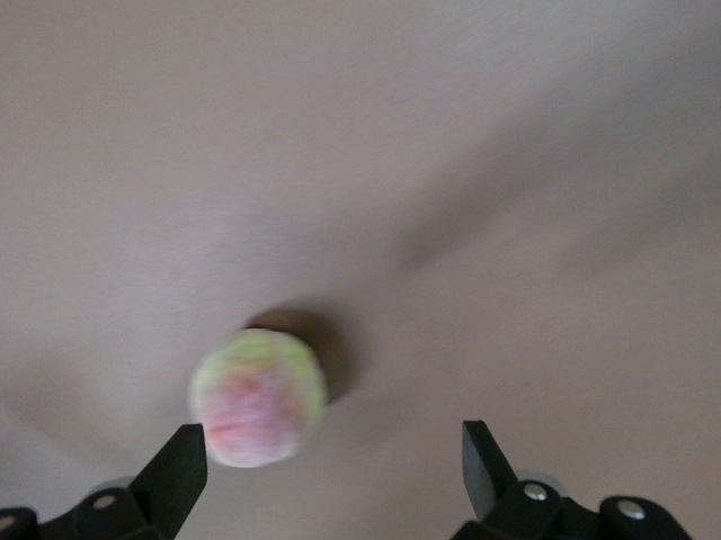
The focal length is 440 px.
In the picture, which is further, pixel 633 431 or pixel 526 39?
pixel 633 431

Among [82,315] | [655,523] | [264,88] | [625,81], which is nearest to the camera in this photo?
[655,523]

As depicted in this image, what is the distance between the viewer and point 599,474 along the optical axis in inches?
10.51

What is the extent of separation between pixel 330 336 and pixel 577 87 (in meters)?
0.185

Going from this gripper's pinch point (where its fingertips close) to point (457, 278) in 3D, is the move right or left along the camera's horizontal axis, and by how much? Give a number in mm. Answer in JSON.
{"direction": "right", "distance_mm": 63}

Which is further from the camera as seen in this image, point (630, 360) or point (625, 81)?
point (630, 360)

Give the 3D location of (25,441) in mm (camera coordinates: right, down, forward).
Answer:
(-268, 135, 343)

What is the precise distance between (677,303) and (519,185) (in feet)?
0.345

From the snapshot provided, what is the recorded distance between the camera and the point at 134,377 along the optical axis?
0.997 ft

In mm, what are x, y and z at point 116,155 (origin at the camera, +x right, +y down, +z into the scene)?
(-145, -68, 255)

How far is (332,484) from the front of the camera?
300mm

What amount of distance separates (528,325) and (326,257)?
0.398ft

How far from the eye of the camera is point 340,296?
0.843 feet

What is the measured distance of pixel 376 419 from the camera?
27.7 centimetres

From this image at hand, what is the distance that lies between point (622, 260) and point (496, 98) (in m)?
0.106

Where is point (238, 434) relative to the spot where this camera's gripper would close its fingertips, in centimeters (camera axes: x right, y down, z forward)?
(-5.2, 2.2, 5.4)

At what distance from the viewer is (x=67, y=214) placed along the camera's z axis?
27.3cm

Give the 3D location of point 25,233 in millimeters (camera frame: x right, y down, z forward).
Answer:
(-221, -25, 283)

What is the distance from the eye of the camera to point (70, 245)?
280mm

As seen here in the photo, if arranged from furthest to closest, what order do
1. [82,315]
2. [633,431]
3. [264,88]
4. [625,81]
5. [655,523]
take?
[82,315], [633,431], [264,88], [625,81], [655,523]

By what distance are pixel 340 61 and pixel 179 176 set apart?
0.113 meters

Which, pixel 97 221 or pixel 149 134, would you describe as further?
pixel 97 221

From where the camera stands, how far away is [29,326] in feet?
1.007

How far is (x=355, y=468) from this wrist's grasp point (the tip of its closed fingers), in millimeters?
147

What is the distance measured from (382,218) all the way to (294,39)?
3.98 inches

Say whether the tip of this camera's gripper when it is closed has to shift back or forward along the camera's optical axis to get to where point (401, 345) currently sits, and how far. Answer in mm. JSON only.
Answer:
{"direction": "forward", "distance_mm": 96}

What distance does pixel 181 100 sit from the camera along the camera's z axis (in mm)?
238
